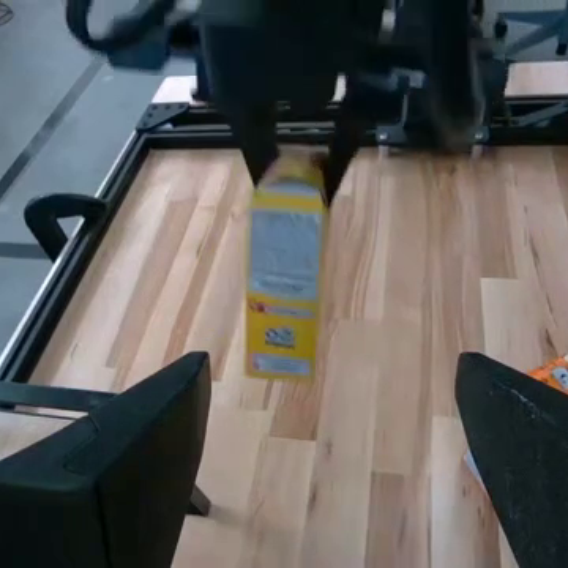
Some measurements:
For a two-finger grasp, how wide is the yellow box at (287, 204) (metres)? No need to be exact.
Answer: 0.04 metres.
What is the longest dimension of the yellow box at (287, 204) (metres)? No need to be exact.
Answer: 0.13 metres.
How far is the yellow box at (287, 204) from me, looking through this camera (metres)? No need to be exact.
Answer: 0.24 metres.
